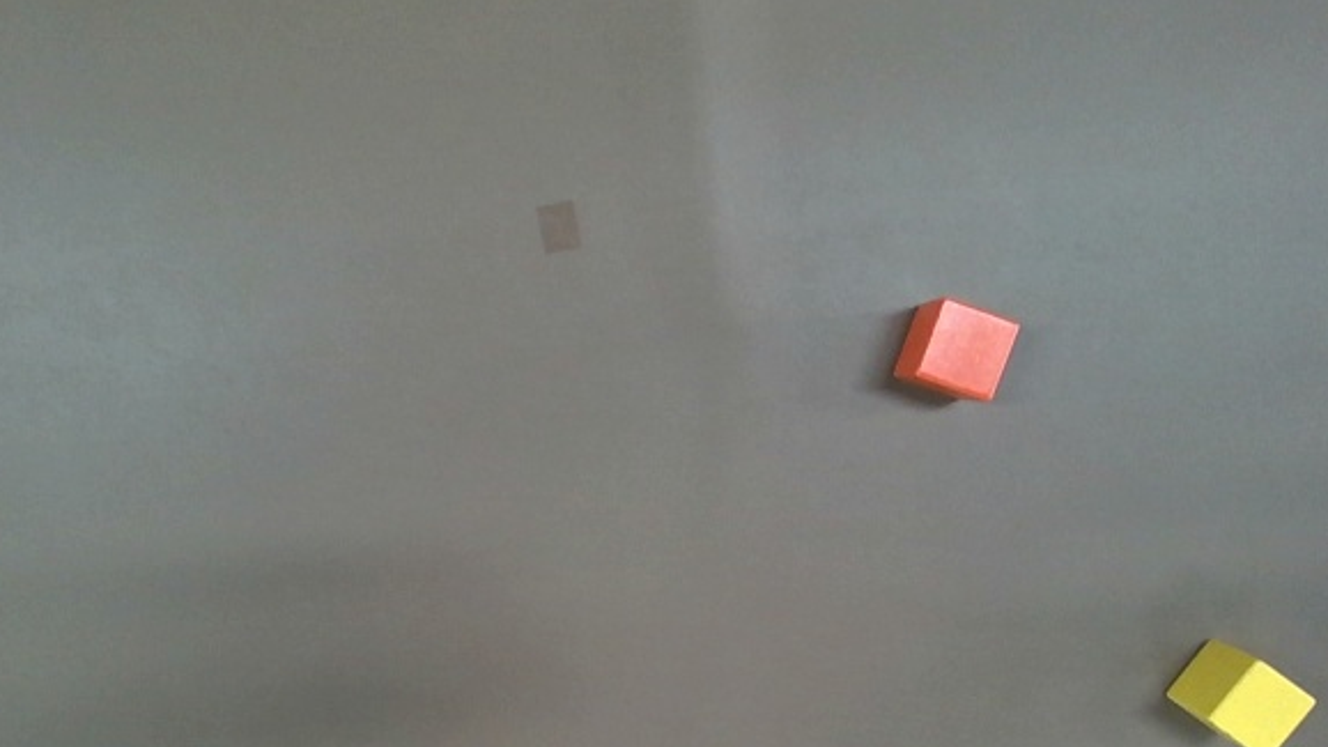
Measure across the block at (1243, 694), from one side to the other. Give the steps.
Physical span ≈ 5.1 cm
Edge pixels: (1218, 732), (1264, 663)
Span in pixels = sqrt((1264 - 1218)^2 + (732 - 663)^2) = 83 px
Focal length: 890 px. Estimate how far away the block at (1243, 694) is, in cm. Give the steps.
Depth = focal length * physical span / span in pixels = 890 * 5.1 / 83 = 54.7 cm
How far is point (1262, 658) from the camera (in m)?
0.60
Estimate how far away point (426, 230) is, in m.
0.56
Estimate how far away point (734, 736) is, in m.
0.61
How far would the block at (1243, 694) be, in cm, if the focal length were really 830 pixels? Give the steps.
Depth = focal length * physical span / span in pixels = 830 * 5.1 / 83 = 51.0 cm
